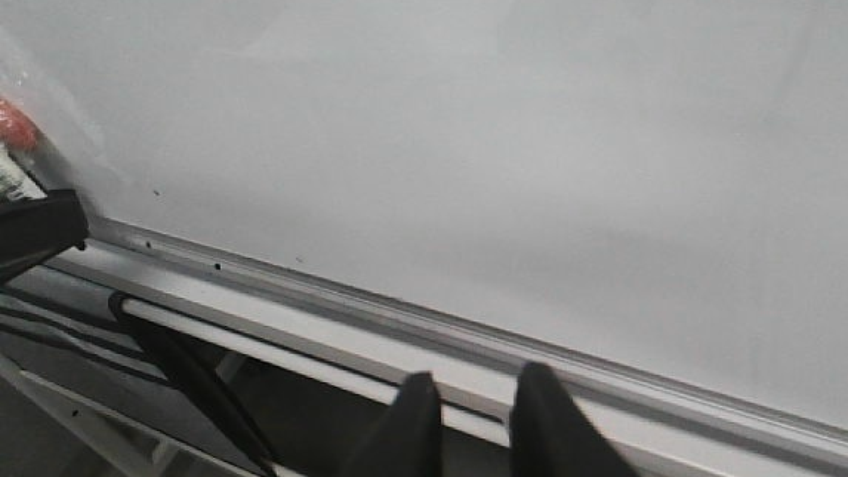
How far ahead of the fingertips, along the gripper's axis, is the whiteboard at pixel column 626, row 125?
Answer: Around 0.084 m to go.
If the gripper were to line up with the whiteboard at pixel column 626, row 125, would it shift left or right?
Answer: Hmm, right.
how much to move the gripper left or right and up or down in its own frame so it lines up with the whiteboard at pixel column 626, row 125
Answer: Move 0.038 m to the right and 0.029 m up.
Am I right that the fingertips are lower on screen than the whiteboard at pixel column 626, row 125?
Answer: Yes.
